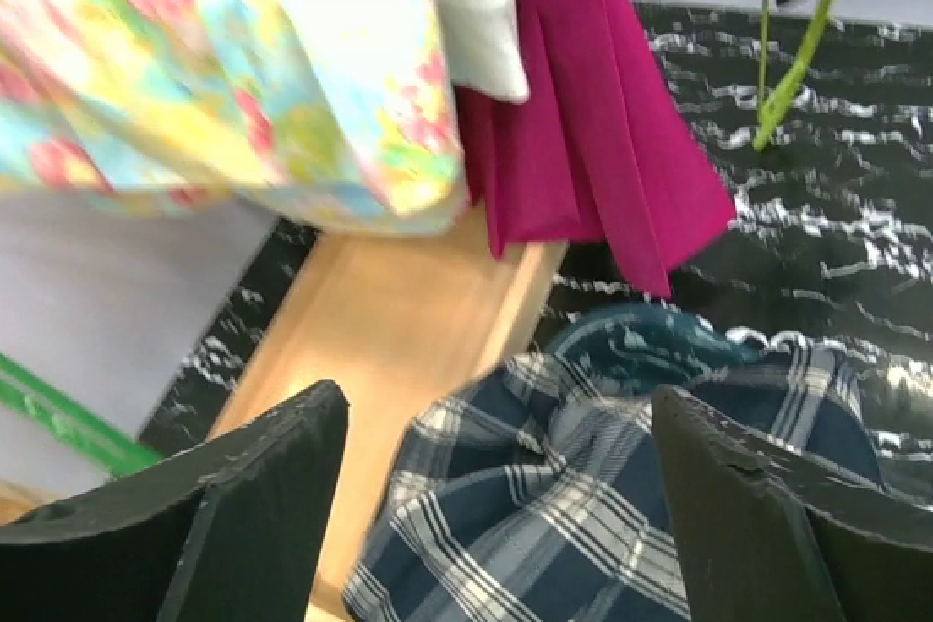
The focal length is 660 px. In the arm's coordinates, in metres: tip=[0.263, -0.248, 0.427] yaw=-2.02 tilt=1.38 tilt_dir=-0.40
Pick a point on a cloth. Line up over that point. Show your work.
Cloth: pixel (514, 587)
Going straight down, the gripper lands at: (621, 568)
Offset right in the image ≈ -0.058 m
Offset up in the image ≈ -0.009 m
Image right, in the arm's axes = (cos(yaw), sin(yaw)) = (cos(-2.02), sin(-2.02)) = (-0.434, -0.901)
Image up, in the arm's axes = (-sin(yaw), cos(yaw)) = (0.901, -0.434)
Move = offset right × image right + offset up × image up = -0.058 × (-0.434, -0.901) + (-0.009) × (0.901, -0.434) = (0.017, 0.056) m
New position = tip + move = (0.263, -0.248) + (0.017, 0.056) = (0.280, -0.192) m
Distance to move = √(0.017² + 0.056²) = 0.059 m
Lined up before moving (within 0.02 m)? 0.059 ≥ 0.02, so no
